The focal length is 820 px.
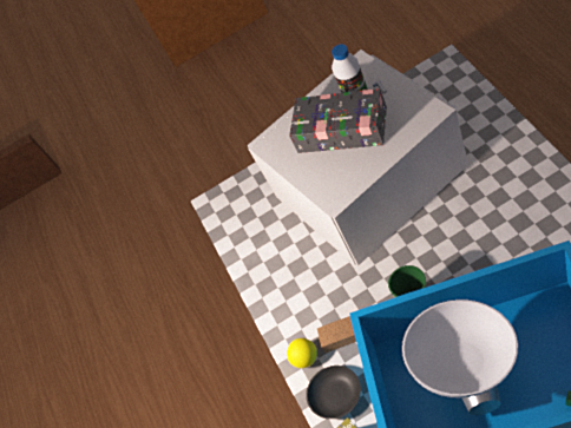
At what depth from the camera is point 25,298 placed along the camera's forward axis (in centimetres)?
280.2

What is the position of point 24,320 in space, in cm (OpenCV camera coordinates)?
(-85.7, 35.1, 275.1)

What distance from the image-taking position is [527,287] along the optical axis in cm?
144.1

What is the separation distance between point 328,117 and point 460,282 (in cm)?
40.6

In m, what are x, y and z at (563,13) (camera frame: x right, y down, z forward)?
(0.947, -0.684, 2.736)

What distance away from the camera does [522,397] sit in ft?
4.469

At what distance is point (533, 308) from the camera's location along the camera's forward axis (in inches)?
56.88

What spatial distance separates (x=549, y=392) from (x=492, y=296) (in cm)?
19.4

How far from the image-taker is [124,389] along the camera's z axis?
2.471 m

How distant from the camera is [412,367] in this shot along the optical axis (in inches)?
52.32

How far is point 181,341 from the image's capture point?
250.1 cm

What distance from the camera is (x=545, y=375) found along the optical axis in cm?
137.0

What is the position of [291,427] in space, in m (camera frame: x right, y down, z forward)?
(0.018, 0.583, 2.224)

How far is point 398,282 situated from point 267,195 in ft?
1.385

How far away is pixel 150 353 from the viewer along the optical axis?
2.514 meters
